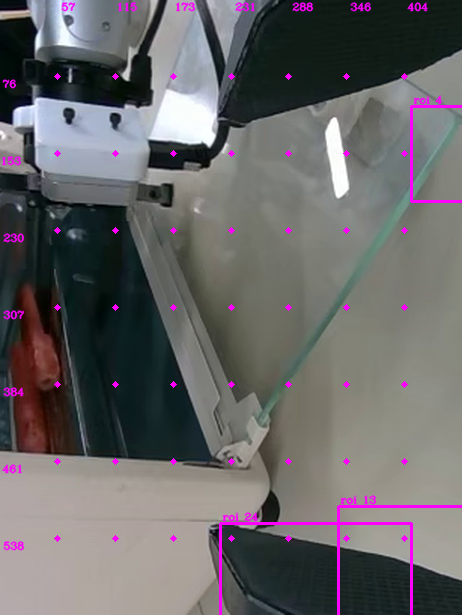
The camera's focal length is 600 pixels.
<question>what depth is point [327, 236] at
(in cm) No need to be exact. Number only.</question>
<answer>29</answer>
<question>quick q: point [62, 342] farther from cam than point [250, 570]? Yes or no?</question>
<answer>yes</answer>
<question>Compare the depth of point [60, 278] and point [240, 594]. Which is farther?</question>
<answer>point [60, 278]</answer>
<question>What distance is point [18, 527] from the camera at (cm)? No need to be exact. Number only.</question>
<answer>21</answer>
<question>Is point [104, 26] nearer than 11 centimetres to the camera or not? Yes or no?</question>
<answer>no</answer>
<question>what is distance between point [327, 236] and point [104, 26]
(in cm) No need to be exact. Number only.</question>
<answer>14</answer>
